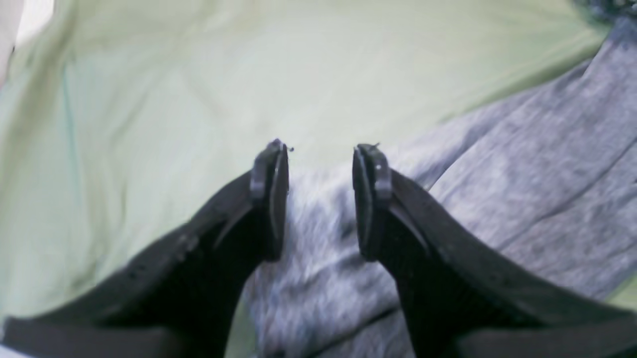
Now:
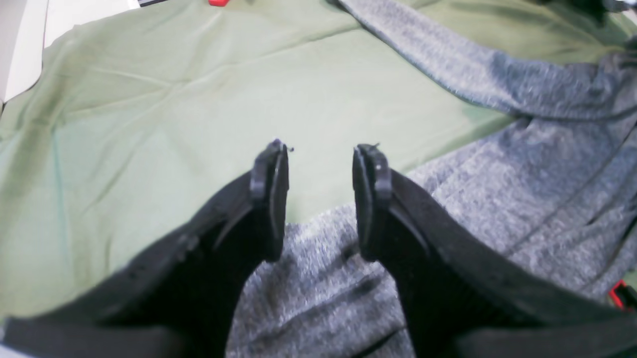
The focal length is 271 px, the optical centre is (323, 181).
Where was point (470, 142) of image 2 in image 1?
[517, 92]
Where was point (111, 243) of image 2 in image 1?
[126, 186]
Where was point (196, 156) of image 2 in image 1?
[213, 100]
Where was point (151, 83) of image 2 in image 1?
[163, 23]
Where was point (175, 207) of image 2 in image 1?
[192, 152]
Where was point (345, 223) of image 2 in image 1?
hidden
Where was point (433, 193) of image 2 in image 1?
[475, 143]
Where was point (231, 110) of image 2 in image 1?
[250, 53]
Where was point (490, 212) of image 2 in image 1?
[541, 165]
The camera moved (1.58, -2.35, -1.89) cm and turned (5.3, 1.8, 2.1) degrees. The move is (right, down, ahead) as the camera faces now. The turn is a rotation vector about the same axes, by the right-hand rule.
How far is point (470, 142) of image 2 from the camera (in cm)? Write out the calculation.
In image 1: (517, 92)
Lens distortion: small
Corrected for the turn = (517, 92) rotated by (-5.3, -1.8, -2.1) degrees = (497, 114)
Shift in y = 114 - 142 = -28 px
Pixels from centre = 114 - 181 = -67 px
Depth = (focal length * move down - pixels from centre * move ahead) / shift = (271 * (-2.35) - (-67) * (-1.89)) / (-28) = (-636.85 - 126.63) / (-28) = -763.48 / (-28) = 27.3 cm
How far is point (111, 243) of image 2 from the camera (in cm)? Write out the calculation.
In image 1: (126, 186)
Lens distortion: small
Corrected for the turn = (126, 186) rotated by (-5.3, -1.8, -2.1) degrees = (112, 219)
Shift in y = 219 - 243 = -24 px
Pixels from centre = 219 - 181 = 38 px
Depth = (focal length * move down - pixels from centre * move ahead) / shift = (271 * (-2.35) - 38 * (-1.89)) / (-24) = (-636.85 - (-71.82)) / (-24) = -565.03 / (-24) = 23.5 cm
